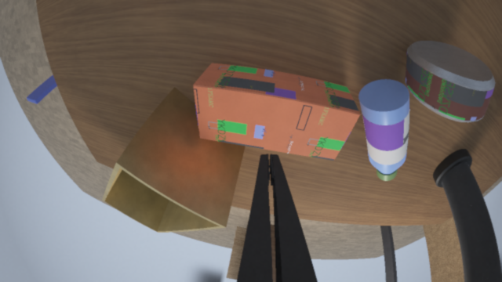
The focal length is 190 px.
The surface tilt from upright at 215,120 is 90°.
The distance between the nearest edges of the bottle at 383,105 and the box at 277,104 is 0.7 cm.
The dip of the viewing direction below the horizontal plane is 44°.
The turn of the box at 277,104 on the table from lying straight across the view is 5°.
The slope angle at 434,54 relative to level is 90°.
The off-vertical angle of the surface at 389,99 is 0°.
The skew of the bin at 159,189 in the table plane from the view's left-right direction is 44°.
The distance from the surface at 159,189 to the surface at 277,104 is 11.3 cm.
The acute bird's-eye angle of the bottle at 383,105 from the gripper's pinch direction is 60°.
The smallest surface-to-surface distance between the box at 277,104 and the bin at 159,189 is 1.1 cm.
